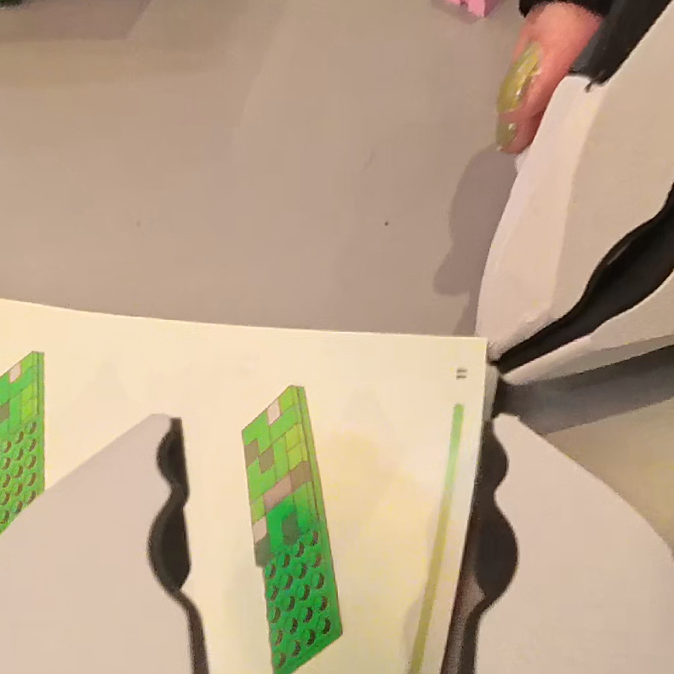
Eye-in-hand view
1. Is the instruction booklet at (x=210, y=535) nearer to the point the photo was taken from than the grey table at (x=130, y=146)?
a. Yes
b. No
a
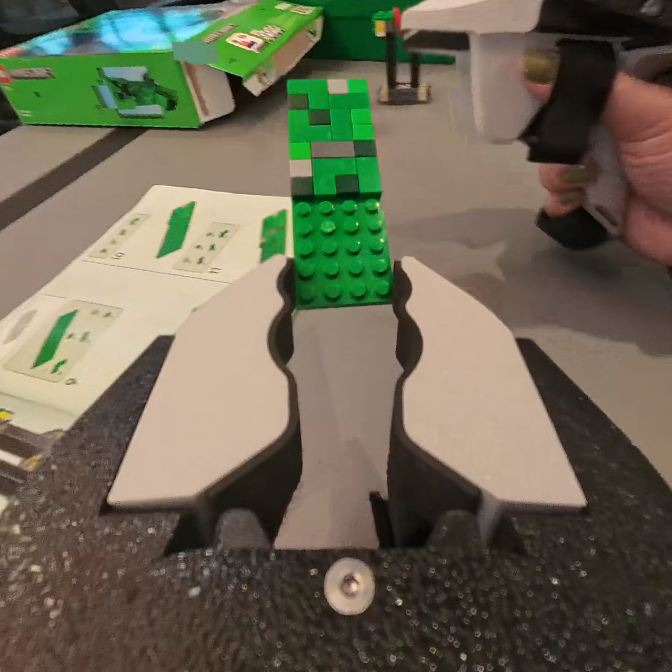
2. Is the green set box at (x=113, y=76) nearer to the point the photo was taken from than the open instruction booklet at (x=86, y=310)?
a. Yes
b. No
b
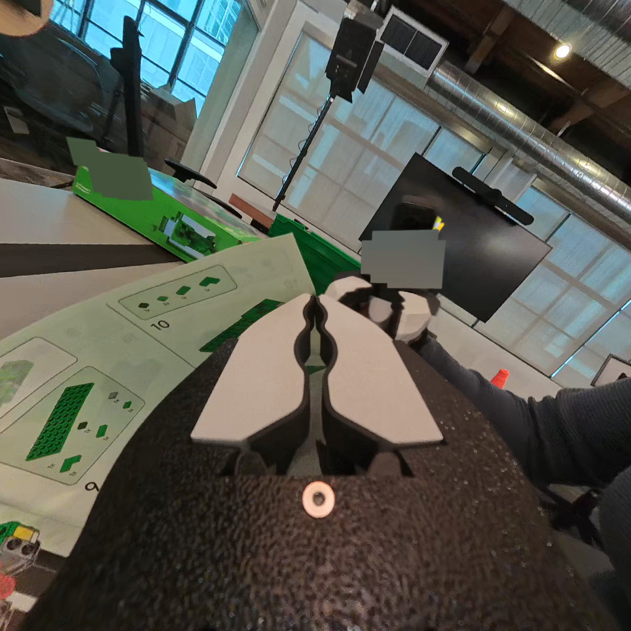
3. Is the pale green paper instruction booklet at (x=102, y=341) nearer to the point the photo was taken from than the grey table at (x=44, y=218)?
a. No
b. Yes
b
